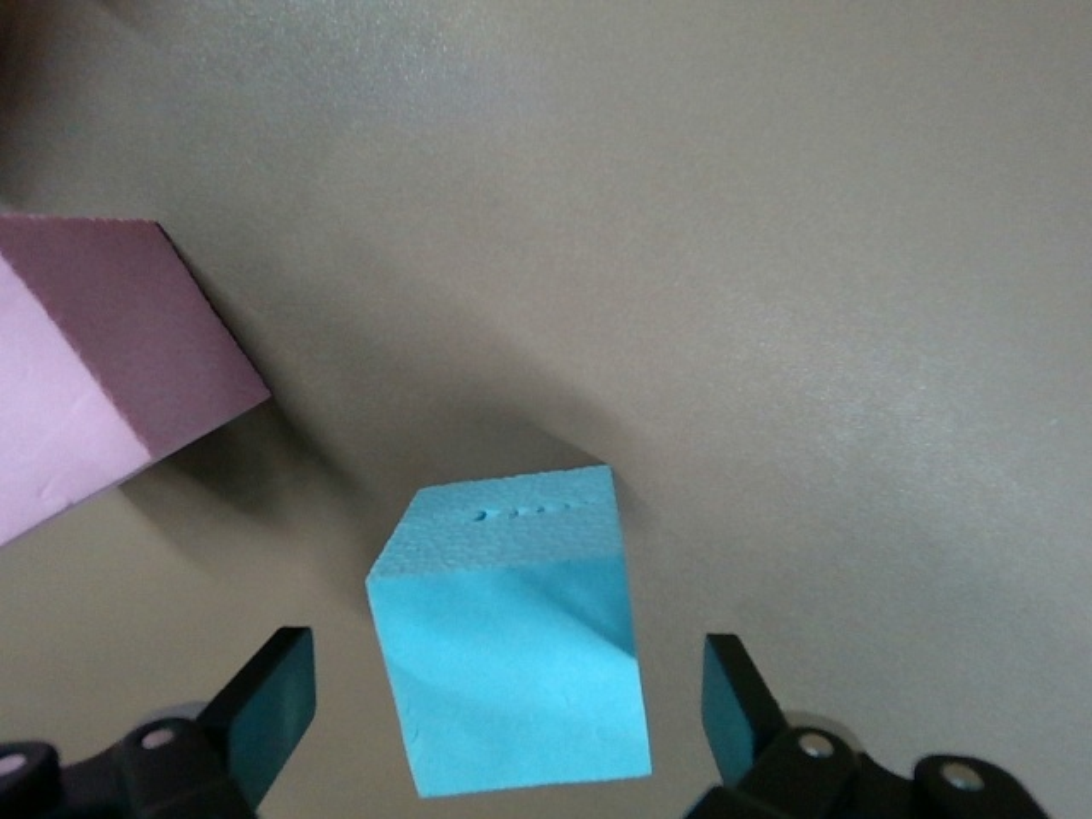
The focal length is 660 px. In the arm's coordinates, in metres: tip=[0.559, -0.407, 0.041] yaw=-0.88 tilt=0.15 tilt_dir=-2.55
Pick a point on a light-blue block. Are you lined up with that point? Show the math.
Light-blue block: pixel (512, 659)
Going straight down, the gripper lands at: (509, 666)
Error right in the image ~ 0.002 m
Error up in the image ~ 0.009 m
Image right, in the arm's axes = (cos(yaw), sin(yaw)) = (cos(-0.88), sin(-0.88)) = (0.637, -0.771)
Image up, in the arm's axes = (-sin(yaw), cos(yaw)) = (0.771, 0.637)
Move = error right * image right + error up * image up = 0.002 * (0.637, -0.771) + 0.009 * (0.771, 0.637) = (0.008, 0.004) m
New position = tip + move = (0.559, -0.407) + (0.008, 0.004) = (0.567, -0.403) m
Distance to move = sqrt(0.008**2 + 0.004**2) = 0.009 m
Lined up (within 0.02 m)? 0.009 < 0.02, so yes
